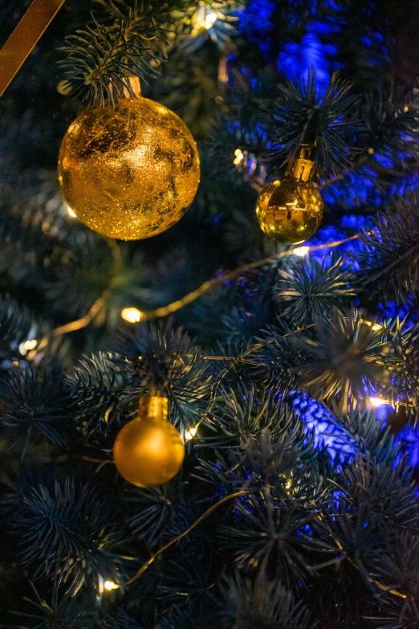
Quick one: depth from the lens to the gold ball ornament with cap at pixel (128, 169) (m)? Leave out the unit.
0.369

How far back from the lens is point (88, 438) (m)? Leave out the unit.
0.402

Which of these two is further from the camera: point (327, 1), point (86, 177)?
point (327, 1)

